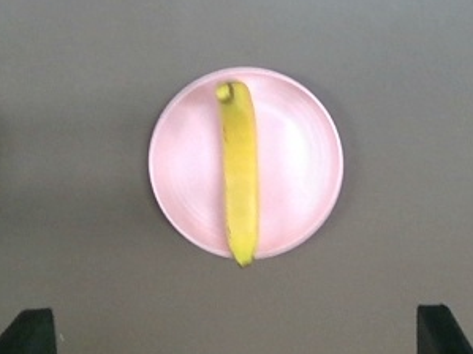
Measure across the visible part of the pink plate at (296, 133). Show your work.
Actual size: about 19.8 cm
Edge pixels: (149, 162), (342, 162)
Size in pixels = 342 - 149 = 193 px
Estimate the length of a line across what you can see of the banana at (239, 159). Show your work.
Actual size: about 18.9 cm
Edge pixels: (234, 81), (246, 263)
Size in pixels = sqrt((246 - 234)^2 + (263 - 81)^2) = 182 px
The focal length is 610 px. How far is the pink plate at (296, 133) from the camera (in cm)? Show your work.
Distance from the camera = focal length * actual size / size in pixels = 610 * 19.8 / 193 = 62.6 cm
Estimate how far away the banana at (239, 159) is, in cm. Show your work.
Distance from the camera = focal length * actual size / size in pixels = 610 * 18.9 / 182 = 63.3 cm
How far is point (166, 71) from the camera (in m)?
0.636
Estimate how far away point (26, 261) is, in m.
0.655
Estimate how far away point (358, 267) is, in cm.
66.5
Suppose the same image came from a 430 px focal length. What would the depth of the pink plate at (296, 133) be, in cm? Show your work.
Distance from the camera = focal length * actual size / size in pixels = 430 * 19.8 / 193 = 44.1 cm
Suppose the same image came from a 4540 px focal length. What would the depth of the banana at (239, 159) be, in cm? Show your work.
Distance from the camera = focal length * actual size / size in pixels = 4540 * 18.9 / 182 = 471.5 cm
